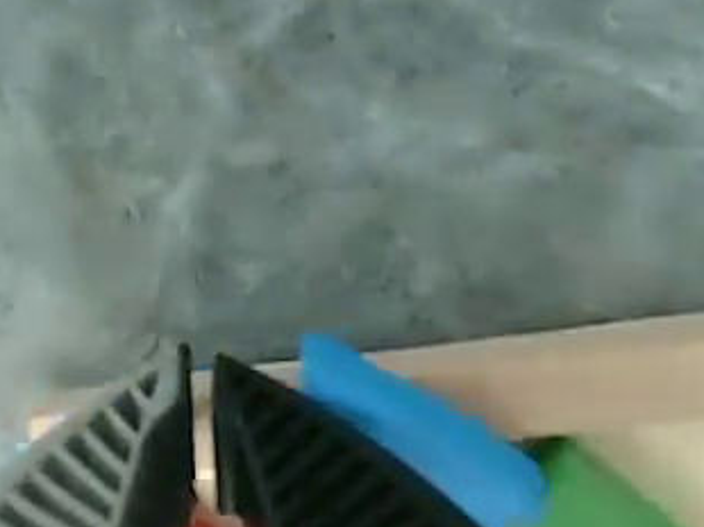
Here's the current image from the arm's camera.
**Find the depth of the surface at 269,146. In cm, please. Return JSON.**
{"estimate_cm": 12.5}

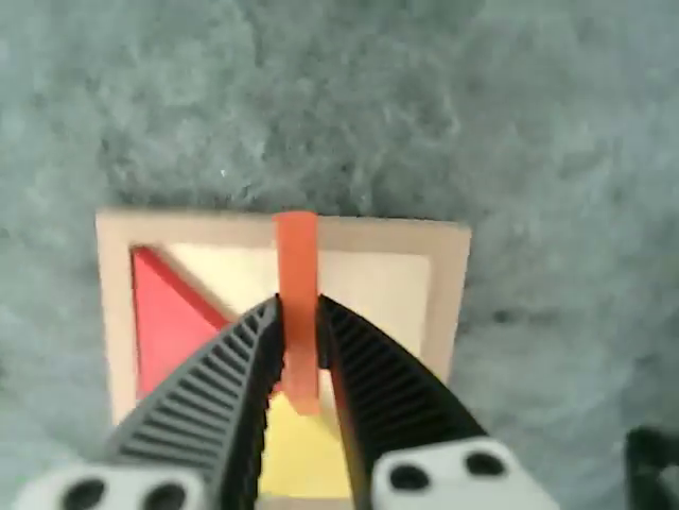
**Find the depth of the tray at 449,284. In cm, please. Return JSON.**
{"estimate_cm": 17.1}

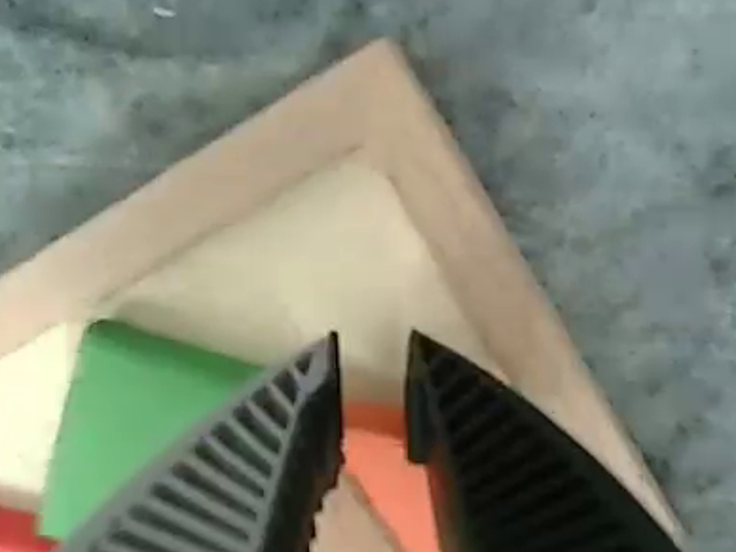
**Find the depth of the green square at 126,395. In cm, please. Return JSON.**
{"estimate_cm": 12.9}

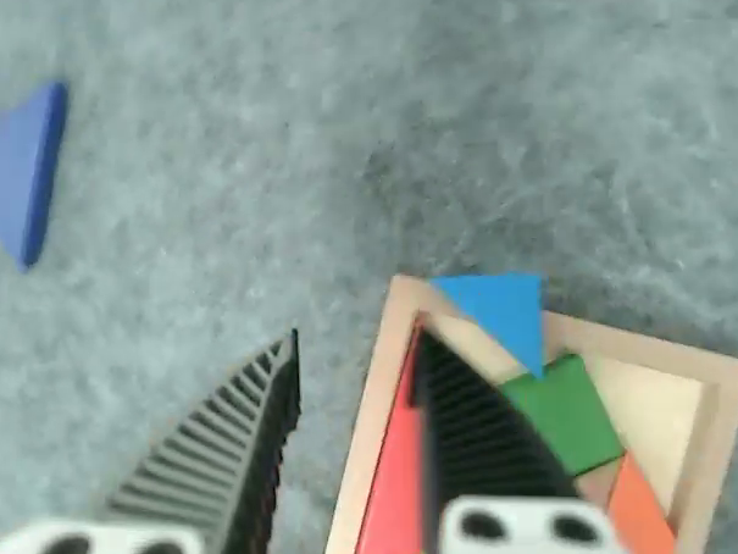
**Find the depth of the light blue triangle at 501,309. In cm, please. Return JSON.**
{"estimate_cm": 17.8}

